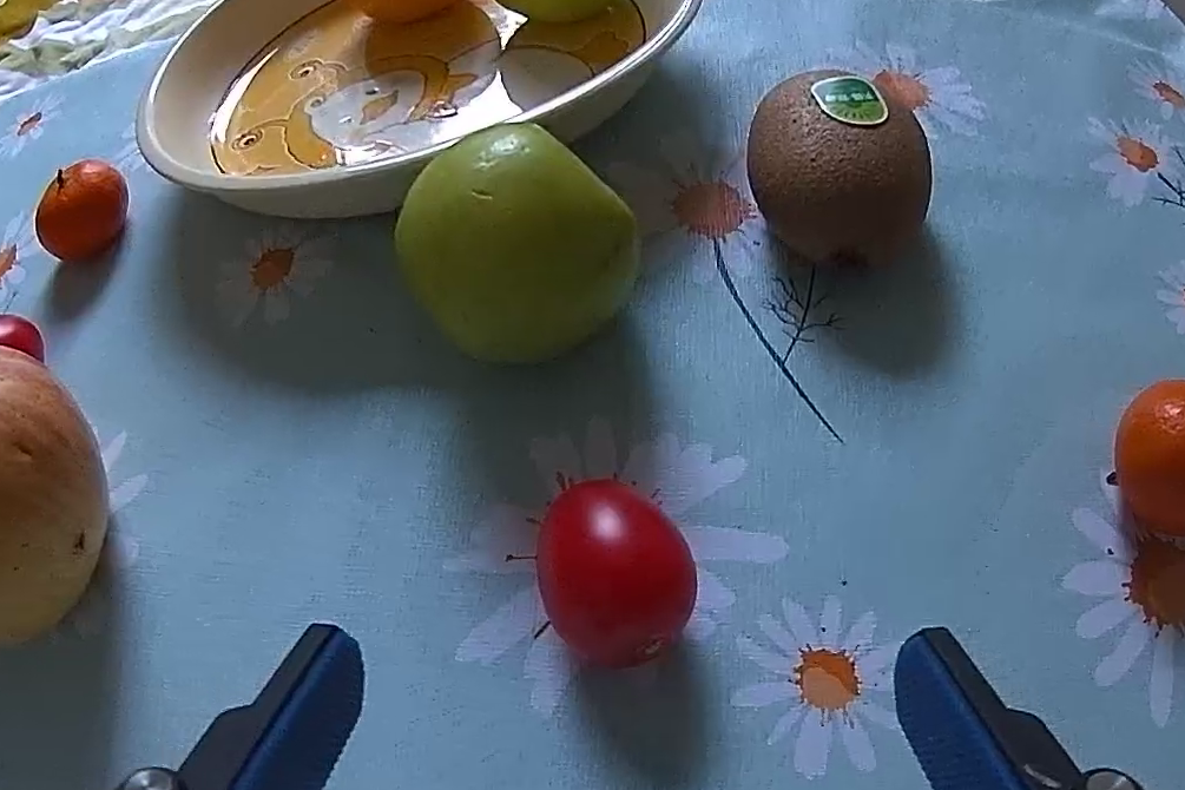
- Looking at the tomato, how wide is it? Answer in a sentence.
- The real-world width of the tomato is close to 28 mm.
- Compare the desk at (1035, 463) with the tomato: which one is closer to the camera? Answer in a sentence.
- Of the desk and the tomato, nearest the camera position is the tomato.
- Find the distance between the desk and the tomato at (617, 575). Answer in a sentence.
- The actual distance between the desk and the tomato is close to 106 mm.
